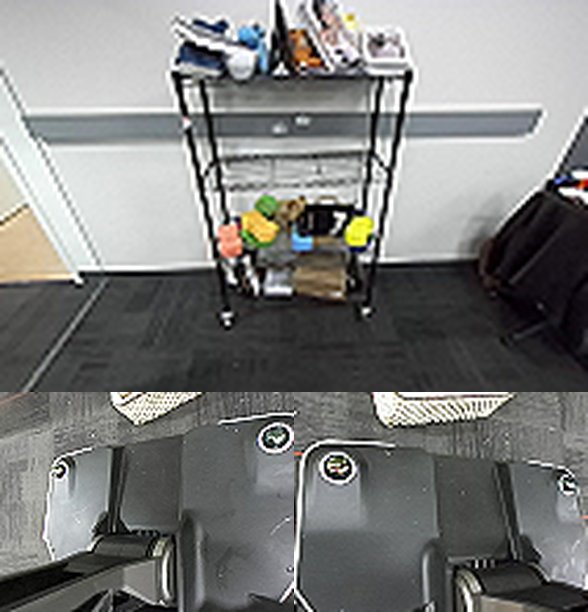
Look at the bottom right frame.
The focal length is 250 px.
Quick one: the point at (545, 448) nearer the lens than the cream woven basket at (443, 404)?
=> no
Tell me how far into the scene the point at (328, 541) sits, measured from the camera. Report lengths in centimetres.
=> approx. 39.1 cm
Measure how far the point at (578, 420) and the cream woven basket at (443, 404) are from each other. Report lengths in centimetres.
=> approx. 72.7 cm
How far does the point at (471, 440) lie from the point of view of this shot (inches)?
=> approx. 33.0 in
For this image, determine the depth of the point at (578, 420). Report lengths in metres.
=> approx. 1.039 m
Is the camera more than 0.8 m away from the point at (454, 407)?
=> no
